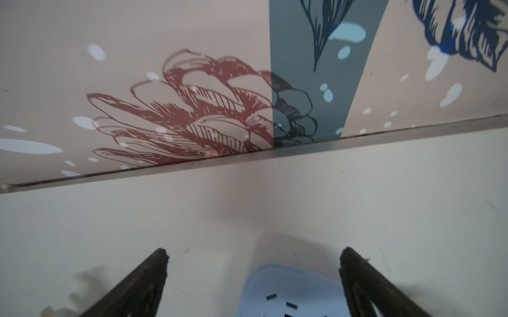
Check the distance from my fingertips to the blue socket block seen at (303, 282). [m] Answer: Straight-line range from the fingertips to the blue socket block seen at (303, 282): 0.063 m.
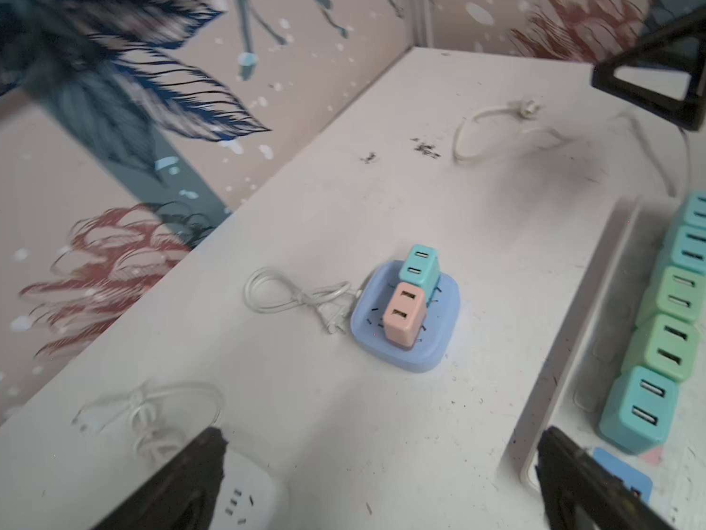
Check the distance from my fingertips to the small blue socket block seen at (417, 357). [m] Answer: Straight-line range from the fingertips to the small blue socket block seen at (417, 357): 0.204 m.
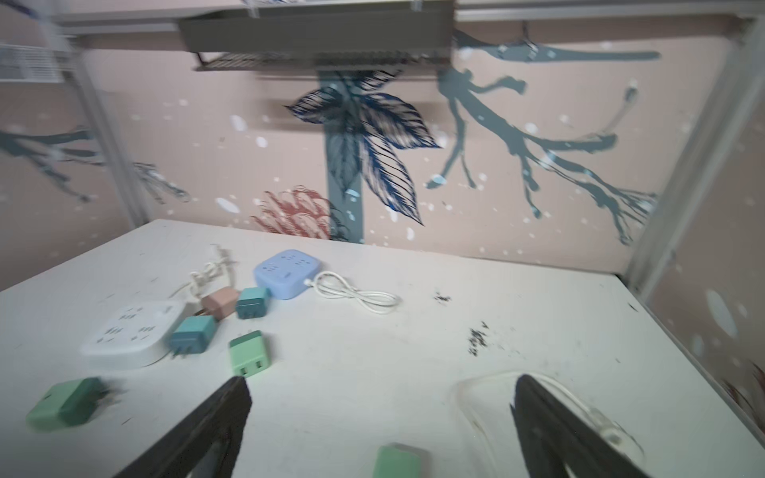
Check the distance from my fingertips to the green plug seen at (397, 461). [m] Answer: Straight-line range from the fingertips to the green plug seen at (397, 461): 0.210 m.
